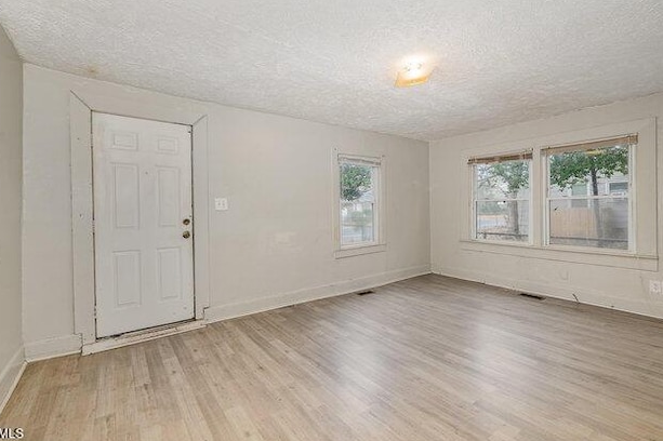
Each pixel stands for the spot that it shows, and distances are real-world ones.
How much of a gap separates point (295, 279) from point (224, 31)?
2890 millimetres

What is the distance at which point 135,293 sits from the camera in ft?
10.1

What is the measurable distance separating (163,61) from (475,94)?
2.95 m

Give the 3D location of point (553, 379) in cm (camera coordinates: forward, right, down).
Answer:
(226, 157, 113)

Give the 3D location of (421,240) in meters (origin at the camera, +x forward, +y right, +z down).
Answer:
(5.70, 1.60, 0.36)

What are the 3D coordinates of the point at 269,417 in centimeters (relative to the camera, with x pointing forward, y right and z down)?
(188, -37, 117)

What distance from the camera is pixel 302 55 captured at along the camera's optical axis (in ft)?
8.19

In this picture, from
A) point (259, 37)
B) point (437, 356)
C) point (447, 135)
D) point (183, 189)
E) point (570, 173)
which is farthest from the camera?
point (447, 135)

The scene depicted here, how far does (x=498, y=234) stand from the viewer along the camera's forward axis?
16.4ft

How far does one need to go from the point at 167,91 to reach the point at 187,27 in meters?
1.26

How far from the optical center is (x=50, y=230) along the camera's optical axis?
2679mm

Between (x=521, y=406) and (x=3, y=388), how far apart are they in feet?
10.8

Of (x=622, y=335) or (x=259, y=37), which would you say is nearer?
(x=259, y=37)

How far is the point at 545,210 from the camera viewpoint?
4.38 m

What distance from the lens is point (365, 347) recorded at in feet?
9.30

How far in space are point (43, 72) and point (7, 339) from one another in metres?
2.12

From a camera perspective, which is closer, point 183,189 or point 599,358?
point 599,358

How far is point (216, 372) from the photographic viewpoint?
2.42 meters

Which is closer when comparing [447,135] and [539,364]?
[539,364]

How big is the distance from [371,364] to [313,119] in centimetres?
305

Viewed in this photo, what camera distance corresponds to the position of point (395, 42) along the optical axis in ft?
7.56

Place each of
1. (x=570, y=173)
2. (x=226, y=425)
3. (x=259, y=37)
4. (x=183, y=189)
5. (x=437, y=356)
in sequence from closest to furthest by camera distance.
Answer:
1. (x=226, y=425)
2. (x=259, y=37)
3. (x=437, y=356)
4. (x=183, y=189)
5. (x=570, y=173)

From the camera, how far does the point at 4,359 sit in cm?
212
